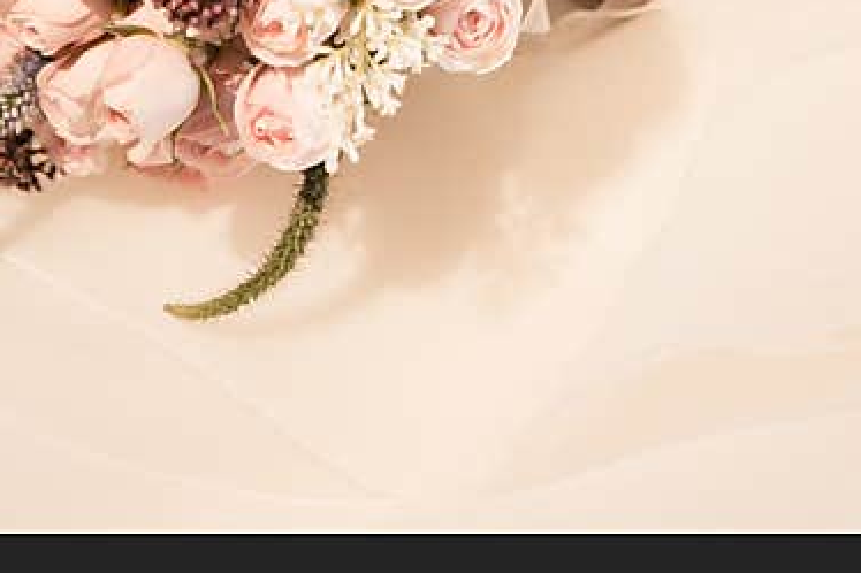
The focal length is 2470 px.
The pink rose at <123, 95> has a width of 4.5cm.
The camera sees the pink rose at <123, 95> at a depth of 68.8cm.
